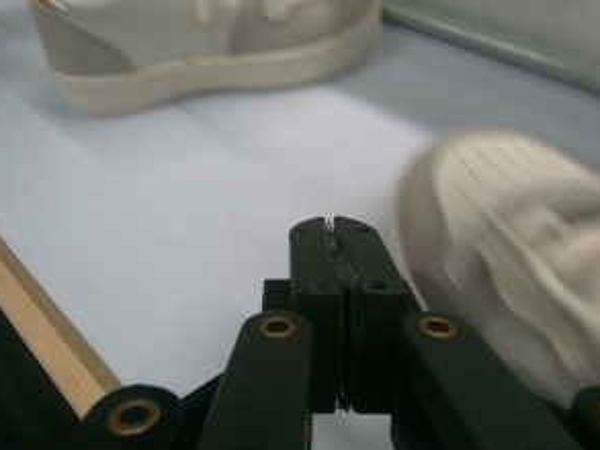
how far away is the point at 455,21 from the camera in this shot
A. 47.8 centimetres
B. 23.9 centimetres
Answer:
B. 23.9 centimetres
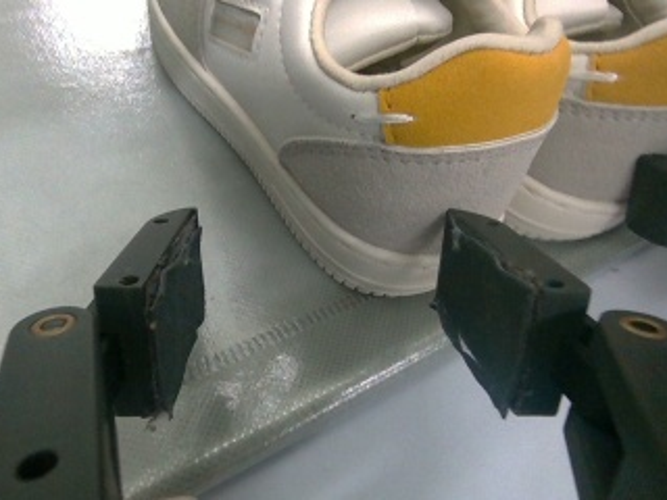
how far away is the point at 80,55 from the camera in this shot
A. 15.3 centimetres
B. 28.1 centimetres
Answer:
A. 15.3 centimetres
